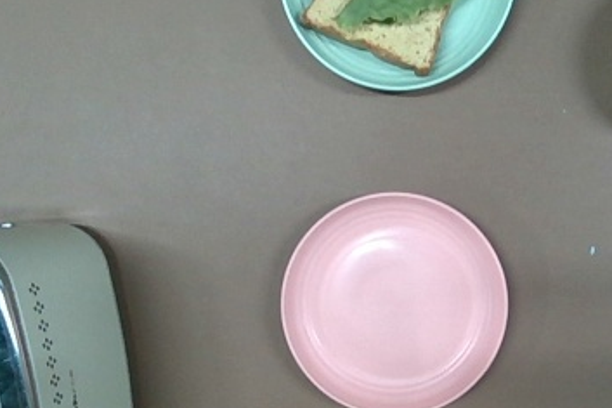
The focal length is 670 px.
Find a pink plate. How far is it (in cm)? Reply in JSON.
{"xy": [392, 306], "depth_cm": 61.1}
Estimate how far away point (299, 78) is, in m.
0.589
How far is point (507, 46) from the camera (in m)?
0.584
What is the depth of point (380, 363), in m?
0.615
